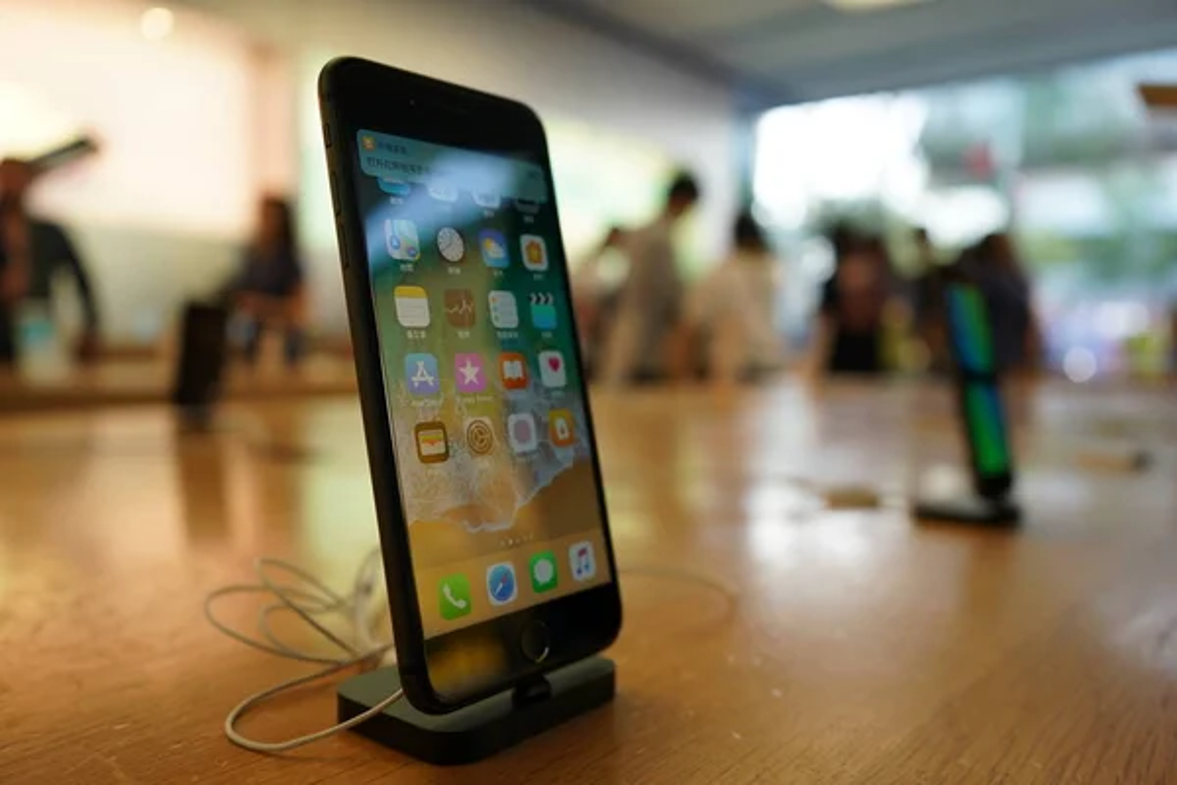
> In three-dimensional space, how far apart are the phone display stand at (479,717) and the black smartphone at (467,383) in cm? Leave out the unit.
9.0
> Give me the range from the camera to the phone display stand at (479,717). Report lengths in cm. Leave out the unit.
37.3
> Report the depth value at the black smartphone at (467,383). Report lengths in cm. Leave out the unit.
39.2
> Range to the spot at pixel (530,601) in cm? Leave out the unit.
39.5
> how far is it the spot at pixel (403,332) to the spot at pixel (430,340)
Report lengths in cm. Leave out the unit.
1.0
